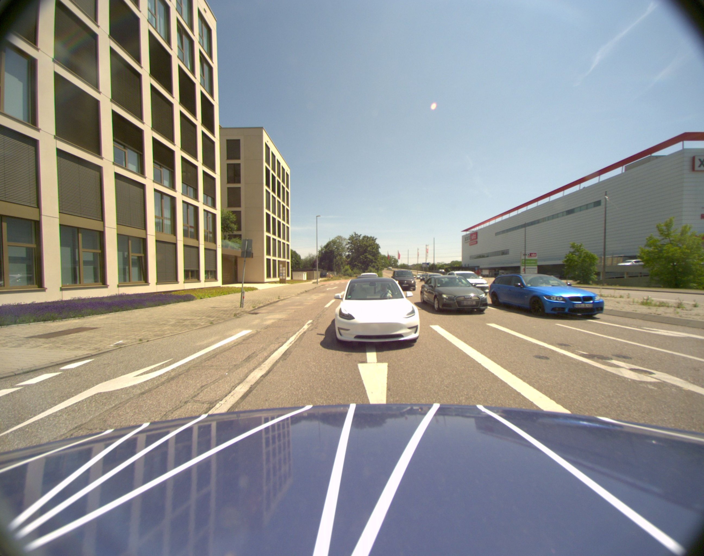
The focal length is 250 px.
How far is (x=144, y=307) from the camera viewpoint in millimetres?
11285

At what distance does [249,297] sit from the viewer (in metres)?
18.2

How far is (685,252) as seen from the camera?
25.9 meters

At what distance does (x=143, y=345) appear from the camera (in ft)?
21.4

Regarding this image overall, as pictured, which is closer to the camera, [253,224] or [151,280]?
[151,280]

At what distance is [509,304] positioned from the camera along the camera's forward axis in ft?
32.1

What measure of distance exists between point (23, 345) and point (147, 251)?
12.1 metres

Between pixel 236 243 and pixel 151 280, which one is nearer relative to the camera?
pixel 151 280

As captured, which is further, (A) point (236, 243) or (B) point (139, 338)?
(A) point (236, 243)

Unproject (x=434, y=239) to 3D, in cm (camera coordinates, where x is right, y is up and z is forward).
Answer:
(2246, 1136, 6826)

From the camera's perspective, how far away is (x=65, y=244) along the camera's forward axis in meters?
12.3

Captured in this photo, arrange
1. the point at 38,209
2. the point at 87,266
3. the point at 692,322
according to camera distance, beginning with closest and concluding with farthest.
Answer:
1. the point at 692,322
2. the point at 38,209
3. the point at 87,266

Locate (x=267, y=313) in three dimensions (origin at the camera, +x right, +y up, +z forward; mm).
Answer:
(-4121, -1564, 11930)

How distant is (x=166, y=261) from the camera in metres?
18.1

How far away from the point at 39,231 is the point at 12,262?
1.55 m

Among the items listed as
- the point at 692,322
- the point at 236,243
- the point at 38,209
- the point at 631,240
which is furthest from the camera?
the point at 631,240

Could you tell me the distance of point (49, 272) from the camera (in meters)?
11.2

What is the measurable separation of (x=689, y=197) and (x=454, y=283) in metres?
78.3

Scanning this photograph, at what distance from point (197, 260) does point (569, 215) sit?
340ft

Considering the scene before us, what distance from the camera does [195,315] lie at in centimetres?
1087

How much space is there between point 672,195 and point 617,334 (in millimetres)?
79565

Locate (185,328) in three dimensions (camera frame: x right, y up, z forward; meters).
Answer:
(-5.83, -1.64, 8.58)

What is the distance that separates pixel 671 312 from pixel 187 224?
28094mm
